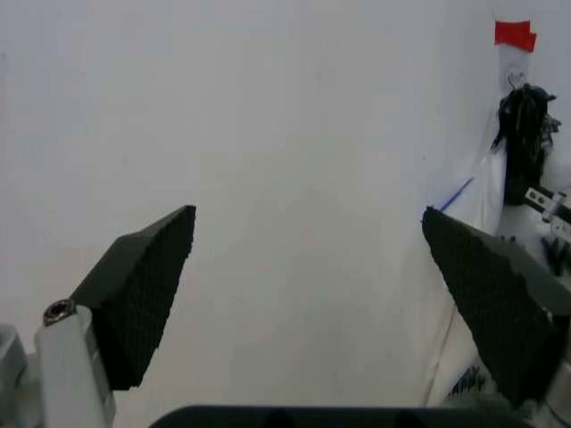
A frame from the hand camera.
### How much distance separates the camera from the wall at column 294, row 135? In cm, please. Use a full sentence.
In this image, the depth of the wall at column 294, row 135 is roughly 41.8 centimeters.

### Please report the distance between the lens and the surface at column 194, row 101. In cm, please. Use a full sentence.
The z-distance from the camera to the surface at column 194, row 101 is 41.2 centimeters.

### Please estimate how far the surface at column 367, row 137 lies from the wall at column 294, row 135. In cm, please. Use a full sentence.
As the crow flies, the surface at column 367, row 137 to the wall at column 294, row 135 is 10.5 centimeters.

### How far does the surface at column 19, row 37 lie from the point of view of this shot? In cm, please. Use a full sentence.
From where the picture was taken, the surface at column 19, row 37 is about 40.0 centimeters away.

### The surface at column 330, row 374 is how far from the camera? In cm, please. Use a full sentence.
In camera coordinates, the surface at column 330, row 374 has a depth of 43.5 centimeters.

